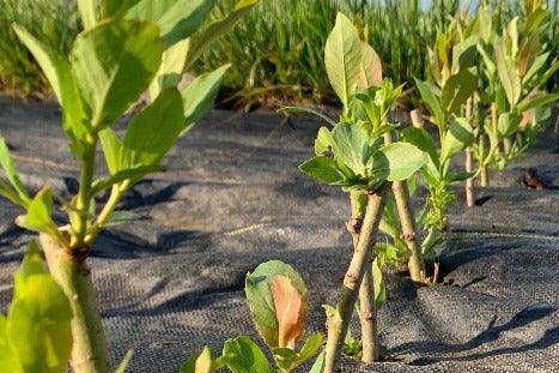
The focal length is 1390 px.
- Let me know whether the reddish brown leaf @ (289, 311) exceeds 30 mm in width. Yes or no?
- No.
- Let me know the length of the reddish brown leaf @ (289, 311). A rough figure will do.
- Roughly 35 mm.
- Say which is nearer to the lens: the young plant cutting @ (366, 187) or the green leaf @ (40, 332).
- The green leaf.
